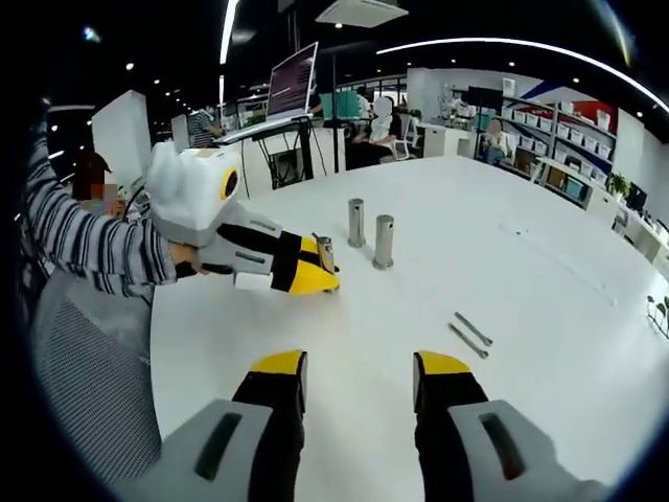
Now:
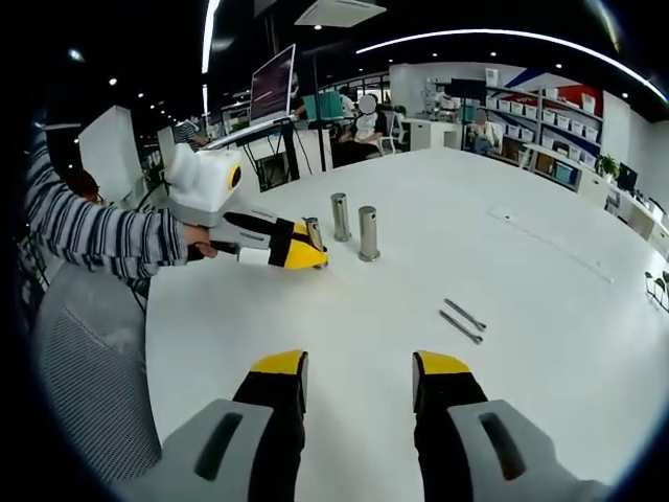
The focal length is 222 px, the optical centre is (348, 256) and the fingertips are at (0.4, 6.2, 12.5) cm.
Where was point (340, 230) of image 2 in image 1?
[354, 235]
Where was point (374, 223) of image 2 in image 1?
[391, 232]
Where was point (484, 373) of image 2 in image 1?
[489, 384]
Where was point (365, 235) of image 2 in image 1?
[380, 244]
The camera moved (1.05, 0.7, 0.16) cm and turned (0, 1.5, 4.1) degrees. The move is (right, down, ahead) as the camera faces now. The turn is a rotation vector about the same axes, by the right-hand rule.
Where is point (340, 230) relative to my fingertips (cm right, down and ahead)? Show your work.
In image 1: (354, 235)
Lens distortion: small
With the camera's turn undone = (354, 235) rotated by (0, -1.5, -4.1) degrees = (347, 235)
Parallax in x = 347 - 340 = 7 px, too small to triangulate
Depth by eye ≈ 30.0 cm
Right of the camera = (x - centre x) · depth / focal length = (340 - 348) · 30.0 / 222 = -1.1 cm
Down from the camera = (y - centre y) · depth / focal length = (230 - 256) · 30.0 / 222 = -3.5 cm
From the fingertips = (right, down, depth) - fingertips = (-1.1, -3.5, 30.0) - (0.4, 6.2, 12.5) = (-1.5, -9.7, 17.5) cm
Is that point where the fingertips would close? no
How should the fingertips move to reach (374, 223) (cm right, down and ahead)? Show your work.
In image 1: (391, 232)
Lens distortion: small
With the camera's turn undone = (391, 232) rotated by (0, -1.5, -4.1) degrees = (383, 229)
Parallax in x = 383 - 374 = 9 px, too small to triangulate
Depth by eye ≈ 24.3 cm
Right of the camera = (x - centre x) · depth / focal length = (374 - 348) · 24.3 / 222 = 2.8 cm
Down from the camera = (y - centre y) · depth / focal length = (223 - 256) · 24.3 / 222 = -3.6 cm
From the fingertips = (right, down, depth) - fingertips = (2.8, -3.6, 24.3) - (0.4, 6.2, 12.5) = (2.4, -9.8, 11.8) cm
Is that point where the fingertips would close? no
